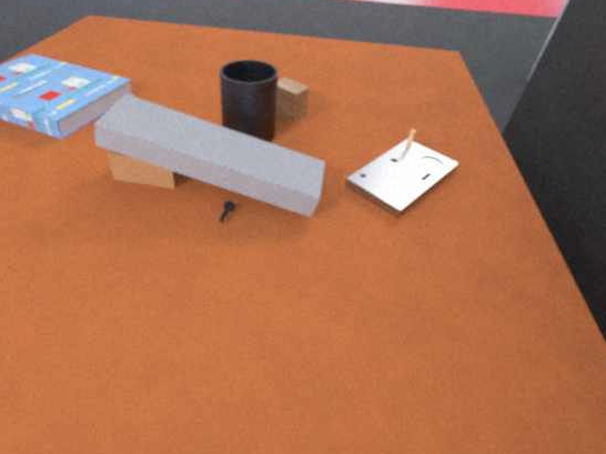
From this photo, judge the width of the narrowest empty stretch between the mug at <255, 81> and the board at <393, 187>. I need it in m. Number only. 0.120
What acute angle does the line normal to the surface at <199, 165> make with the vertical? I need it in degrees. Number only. 90
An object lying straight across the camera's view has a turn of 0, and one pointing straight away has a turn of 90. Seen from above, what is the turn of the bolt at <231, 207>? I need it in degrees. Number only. 77
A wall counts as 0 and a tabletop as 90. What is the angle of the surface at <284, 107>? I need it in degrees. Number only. 0
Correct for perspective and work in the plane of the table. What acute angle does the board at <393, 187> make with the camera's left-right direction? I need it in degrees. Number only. 47
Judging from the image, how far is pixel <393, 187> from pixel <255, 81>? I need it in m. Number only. 0.221
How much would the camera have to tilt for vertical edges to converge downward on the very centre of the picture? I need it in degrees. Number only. 46
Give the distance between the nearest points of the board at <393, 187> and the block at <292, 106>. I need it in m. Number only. 0.138
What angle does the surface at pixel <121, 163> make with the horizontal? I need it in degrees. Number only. 90
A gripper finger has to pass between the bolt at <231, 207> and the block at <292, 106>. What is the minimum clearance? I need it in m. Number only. 0.200
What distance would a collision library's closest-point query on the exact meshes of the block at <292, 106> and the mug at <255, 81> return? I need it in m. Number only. 0.011
